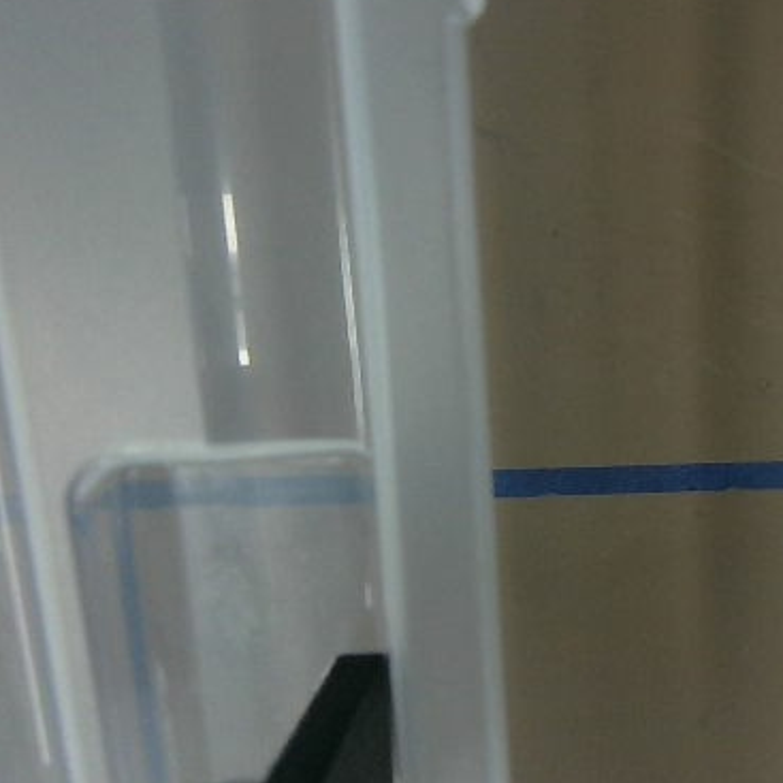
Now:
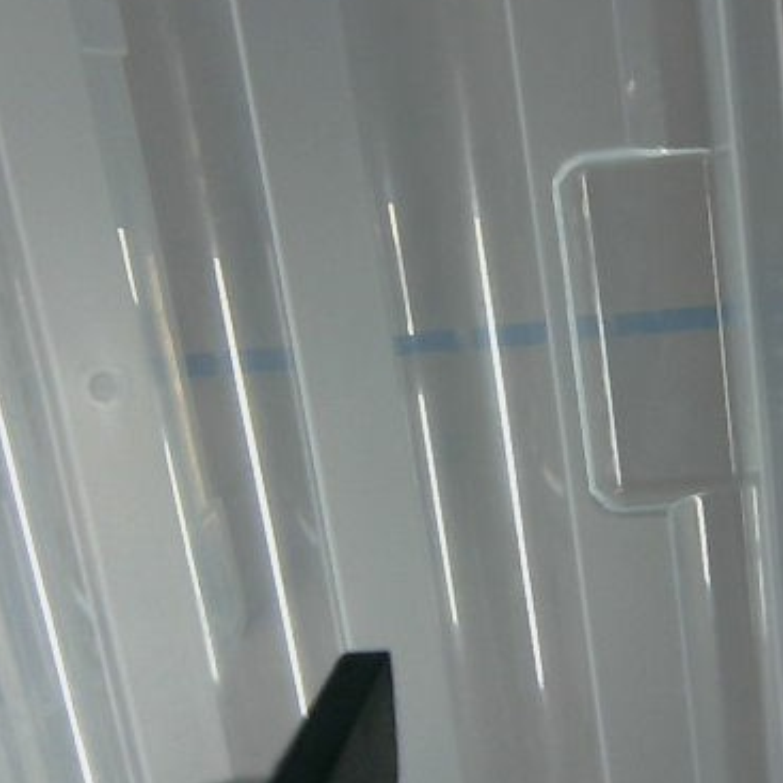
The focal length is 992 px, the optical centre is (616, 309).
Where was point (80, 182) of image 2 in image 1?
out of view
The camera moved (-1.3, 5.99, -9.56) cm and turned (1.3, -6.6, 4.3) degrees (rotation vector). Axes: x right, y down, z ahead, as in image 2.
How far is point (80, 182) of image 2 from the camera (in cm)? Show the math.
In image 1: out of view, so can't triangulate
Depth by eye: about 35.4 cm
